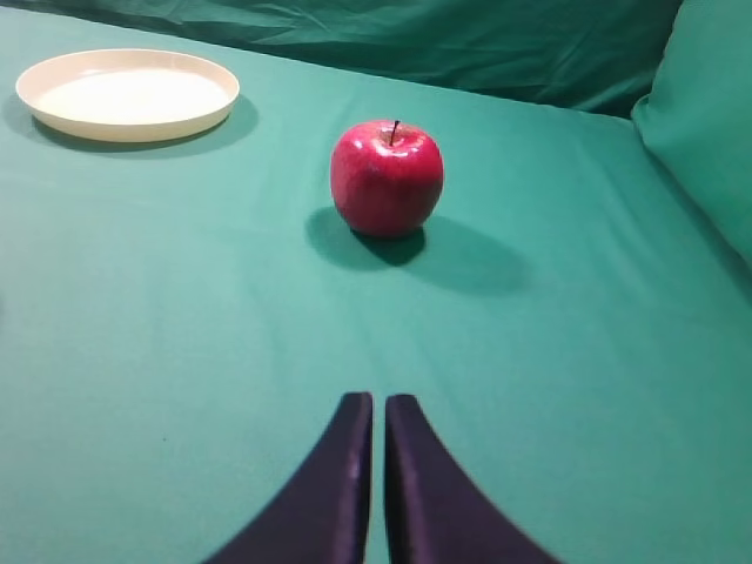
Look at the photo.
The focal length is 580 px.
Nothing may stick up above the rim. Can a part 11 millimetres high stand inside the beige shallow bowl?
yes
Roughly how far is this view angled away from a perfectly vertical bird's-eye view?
approximately 52 degrees
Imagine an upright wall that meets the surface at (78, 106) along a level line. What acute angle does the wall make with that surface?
approximately 88 degrees
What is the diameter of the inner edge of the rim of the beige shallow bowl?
approximately 180 millimetres
